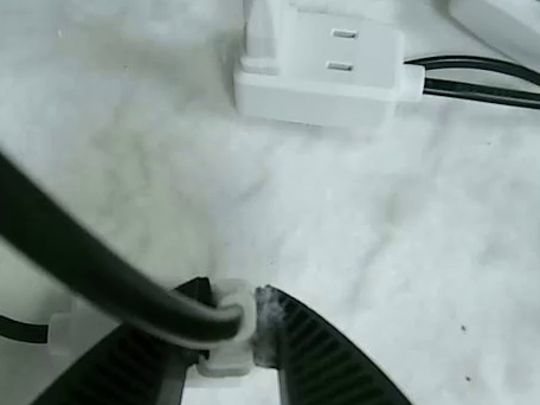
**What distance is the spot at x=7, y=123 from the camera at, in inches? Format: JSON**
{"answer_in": 6.7}

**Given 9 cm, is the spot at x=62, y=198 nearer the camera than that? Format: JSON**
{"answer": false}

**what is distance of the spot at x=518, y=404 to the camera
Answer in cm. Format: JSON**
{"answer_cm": 15.9}

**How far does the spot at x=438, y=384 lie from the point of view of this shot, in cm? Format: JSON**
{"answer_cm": 15.8}

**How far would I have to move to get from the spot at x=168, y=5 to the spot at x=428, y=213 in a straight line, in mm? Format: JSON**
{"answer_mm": 111}

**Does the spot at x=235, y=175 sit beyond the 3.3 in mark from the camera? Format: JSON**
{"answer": true}

